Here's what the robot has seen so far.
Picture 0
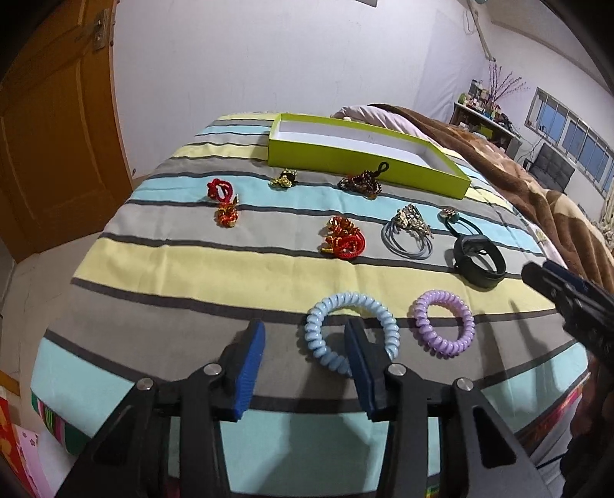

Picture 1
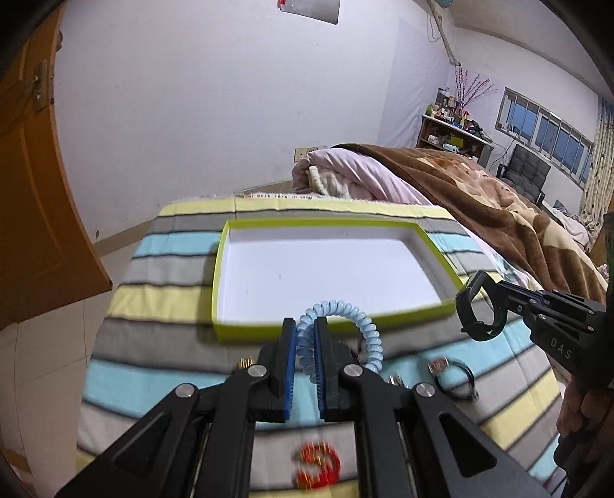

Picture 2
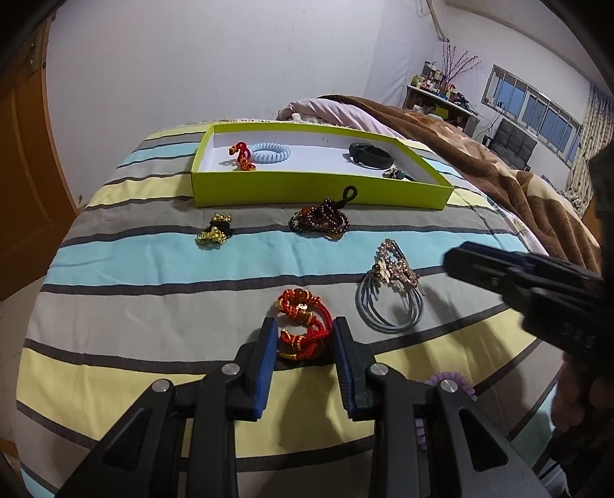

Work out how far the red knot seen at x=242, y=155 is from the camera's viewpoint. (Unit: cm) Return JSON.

{"result_cm": 23.0}

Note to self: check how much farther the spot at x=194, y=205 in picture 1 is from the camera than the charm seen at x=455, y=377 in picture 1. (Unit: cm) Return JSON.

{"result_cm": 18.1}

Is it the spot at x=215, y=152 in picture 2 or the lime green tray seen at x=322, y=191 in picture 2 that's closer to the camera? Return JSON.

{"result": "lime green tray seen at x=322, y=191 in picture 2"}

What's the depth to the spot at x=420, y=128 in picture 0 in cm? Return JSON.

{"result_cm": 60.2}

